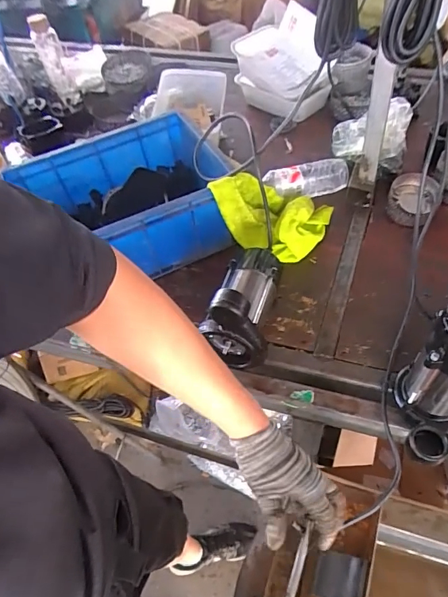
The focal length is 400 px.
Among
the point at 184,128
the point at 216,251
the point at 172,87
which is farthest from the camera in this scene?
the point at 172,87

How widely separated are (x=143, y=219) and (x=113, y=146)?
256 millimetres

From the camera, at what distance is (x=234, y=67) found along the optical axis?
1.344 m

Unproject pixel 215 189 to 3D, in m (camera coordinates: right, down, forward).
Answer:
(-0.011, -0.184, 0.764)

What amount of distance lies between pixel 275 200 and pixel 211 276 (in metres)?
0.204

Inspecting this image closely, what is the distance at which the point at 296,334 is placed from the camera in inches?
27.63

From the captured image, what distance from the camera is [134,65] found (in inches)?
51.90

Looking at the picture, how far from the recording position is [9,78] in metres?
1.199

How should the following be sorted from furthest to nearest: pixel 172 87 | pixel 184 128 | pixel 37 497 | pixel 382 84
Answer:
pixel 172 87 → pixel 184 128 → pixel 382 84 → pixel 37 497

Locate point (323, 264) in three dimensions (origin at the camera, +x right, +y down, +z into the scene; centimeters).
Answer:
(20.1, -6.0, 80.8)

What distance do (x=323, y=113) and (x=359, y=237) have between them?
0.473 m

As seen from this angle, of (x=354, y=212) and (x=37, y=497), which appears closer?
(x=37, y=497)

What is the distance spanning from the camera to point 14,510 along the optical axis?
225mm

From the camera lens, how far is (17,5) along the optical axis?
2308 mm

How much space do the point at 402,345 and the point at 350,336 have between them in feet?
0.291

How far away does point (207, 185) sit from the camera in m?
0.761

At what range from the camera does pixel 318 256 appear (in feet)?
2.688

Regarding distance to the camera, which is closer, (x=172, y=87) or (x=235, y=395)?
(x=235, y=395)

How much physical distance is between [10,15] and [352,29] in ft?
7.457

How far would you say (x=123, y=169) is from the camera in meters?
0.940

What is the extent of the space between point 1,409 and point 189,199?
22.30 inches

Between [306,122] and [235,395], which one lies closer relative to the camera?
[235,395]

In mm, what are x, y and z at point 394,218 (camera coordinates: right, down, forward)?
(357, -157, 846)
